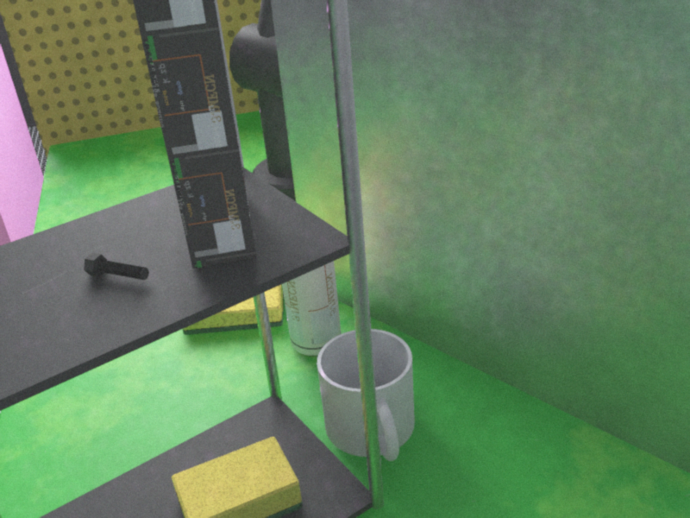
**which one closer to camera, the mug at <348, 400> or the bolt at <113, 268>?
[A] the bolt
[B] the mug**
[A]

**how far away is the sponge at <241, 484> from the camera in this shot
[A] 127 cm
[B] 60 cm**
[B]

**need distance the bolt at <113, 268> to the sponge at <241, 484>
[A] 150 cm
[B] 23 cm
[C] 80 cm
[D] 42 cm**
[B]

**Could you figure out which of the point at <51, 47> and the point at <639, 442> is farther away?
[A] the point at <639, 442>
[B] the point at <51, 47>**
[B]

